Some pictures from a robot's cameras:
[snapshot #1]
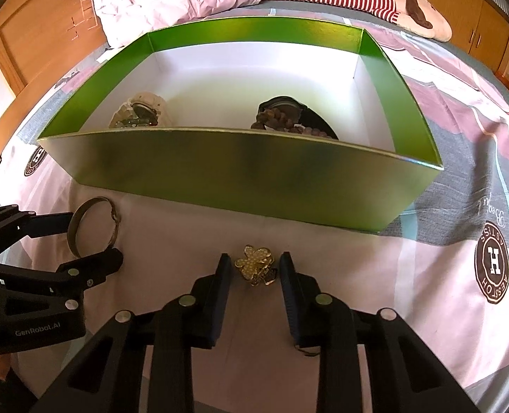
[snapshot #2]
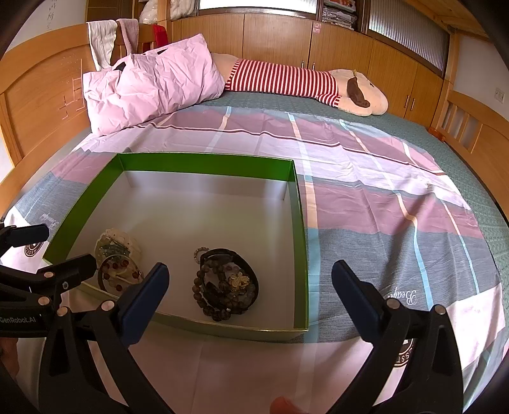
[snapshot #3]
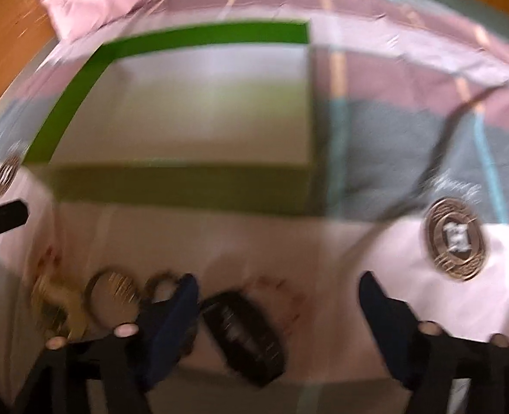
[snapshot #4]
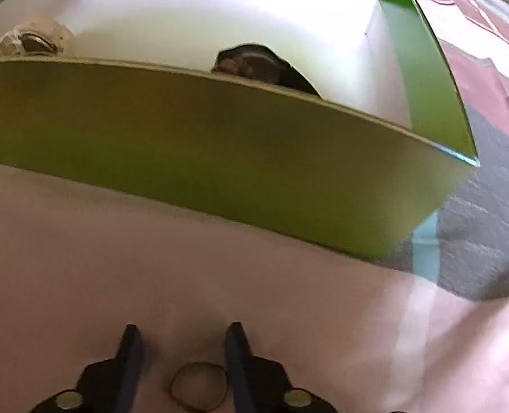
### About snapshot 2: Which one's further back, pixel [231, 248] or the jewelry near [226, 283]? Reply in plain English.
Pixel [231, 248] sits farther back.

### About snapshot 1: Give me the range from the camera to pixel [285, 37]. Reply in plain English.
Roughly 19 centimetres.

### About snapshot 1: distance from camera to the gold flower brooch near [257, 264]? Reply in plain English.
Roughly 12 centimetres from the viewpoint.

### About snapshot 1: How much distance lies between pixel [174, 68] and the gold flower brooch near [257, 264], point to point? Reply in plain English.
About 28 centimetres.

